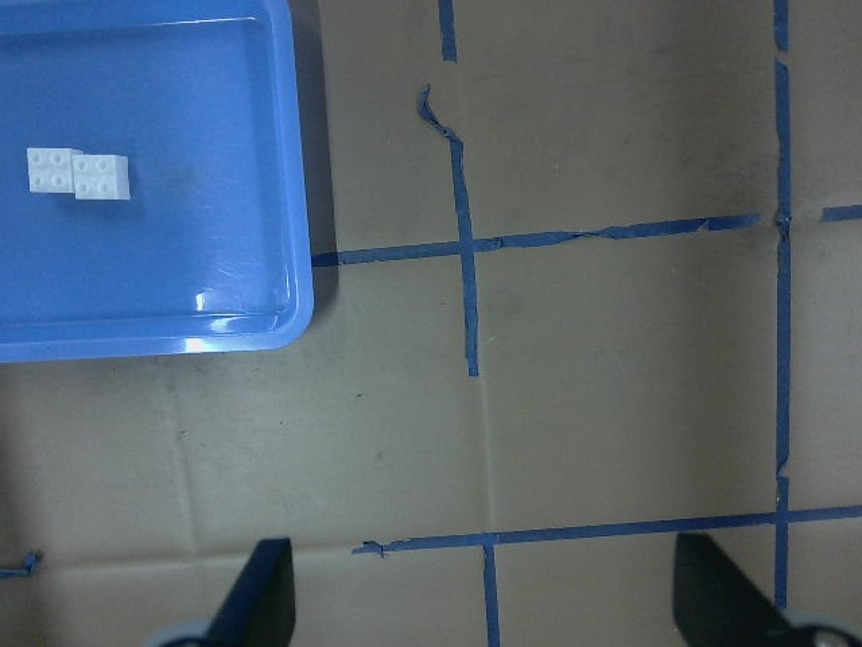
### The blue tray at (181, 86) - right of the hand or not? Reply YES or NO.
NO

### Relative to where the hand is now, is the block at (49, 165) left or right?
left

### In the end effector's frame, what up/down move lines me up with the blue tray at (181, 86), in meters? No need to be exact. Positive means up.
0.20

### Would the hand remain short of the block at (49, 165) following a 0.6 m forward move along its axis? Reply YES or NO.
NO

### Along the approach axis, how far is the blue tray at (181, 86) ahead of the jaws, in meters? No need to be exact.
0.33

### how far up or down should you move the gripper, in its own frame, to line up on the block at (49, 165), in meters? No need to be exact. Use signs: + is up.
0.14

